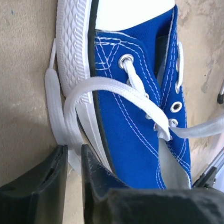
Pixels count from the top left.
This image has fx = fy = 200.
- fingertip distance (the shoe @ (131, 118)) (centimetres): 4.7
